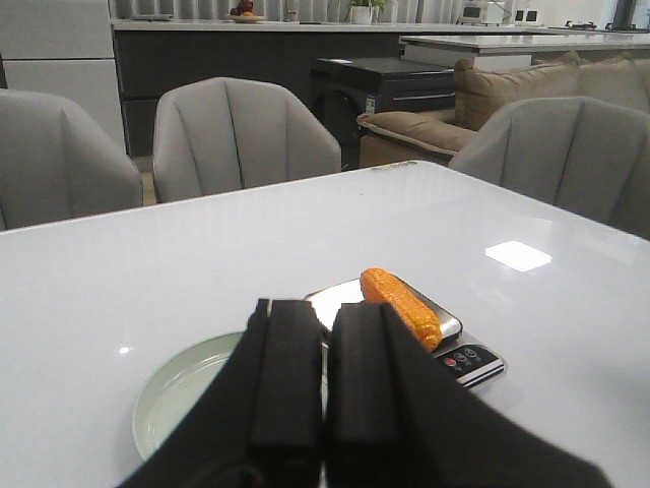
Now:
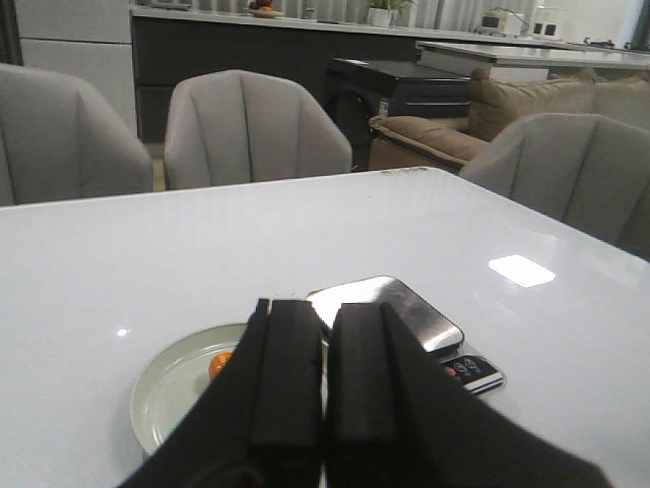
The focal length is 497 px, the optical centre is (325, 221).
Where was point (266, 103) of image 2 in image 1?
[252, 108]
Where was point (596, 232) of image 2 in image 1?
[590, 213]
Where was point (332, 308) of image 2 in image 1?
[332, 308]
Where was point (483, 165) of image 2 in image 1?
[473, 154]
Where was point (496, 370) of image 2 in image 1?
[496, 357]
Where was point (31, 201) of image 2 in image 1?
[23, 224]
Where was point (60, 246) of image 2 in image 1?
[54, 267]
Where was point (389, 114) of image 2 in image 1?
[376, 111]
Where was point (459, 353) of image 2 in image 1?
[459, 343]
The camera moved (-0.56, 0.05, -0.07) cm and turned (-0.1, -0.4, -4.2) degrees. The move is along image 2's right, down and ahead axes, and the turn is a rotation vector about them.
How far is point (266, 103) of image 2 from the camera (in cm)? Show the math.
Match in image 1: (252, 108)
Lens distortion: small
With the camera's turn undone = (252, 108) rotated by (0.1, 0.4, 4.2) degrees = (264, 102)
Shift in x = 264 − 266 = -2 px, too small to triangulate
Depth ≈ 128.7 cm
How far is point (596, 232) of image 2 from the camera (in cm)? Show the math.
Match in image 1: (590, 213)
Lens distortion: small
With the camera's turn undone = (590, 213) rotated by (0.1, 0.4, 4.2) degrees = (594, 232)
Shift in x = 594 − 596 = -2 px, too small to triangulate
Depth ≈ 119.8 cm
